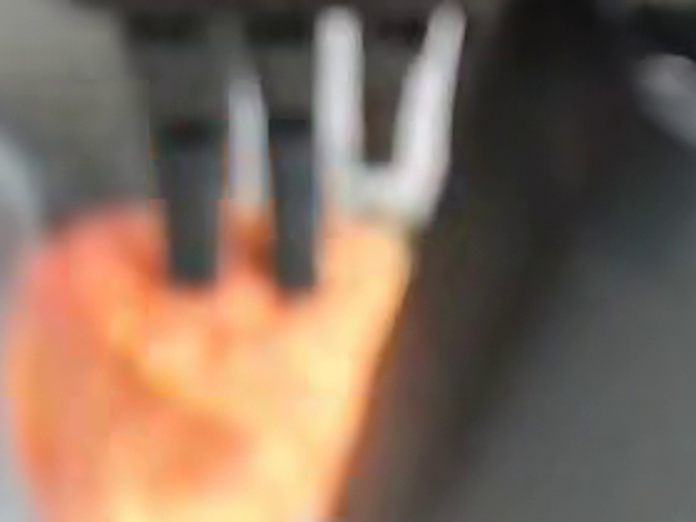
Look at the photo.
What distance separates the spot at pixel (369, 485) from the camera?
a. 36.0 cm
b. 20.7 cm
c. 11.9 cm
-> c
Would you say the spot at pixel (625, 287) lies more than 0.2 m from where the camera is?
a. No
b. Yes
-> a
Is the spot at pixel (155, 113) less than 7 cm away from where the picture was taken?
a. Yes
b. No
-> b
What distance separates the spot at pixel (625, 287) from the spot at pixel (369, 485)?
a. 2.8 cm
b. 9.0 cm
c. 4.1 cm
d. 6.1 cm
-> d
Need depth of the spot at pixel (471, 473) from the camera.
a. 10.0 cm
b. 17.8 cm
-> a
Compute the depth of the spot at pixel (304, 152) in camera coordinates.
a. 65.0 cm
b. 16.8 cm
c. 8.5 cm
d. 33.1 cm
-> b
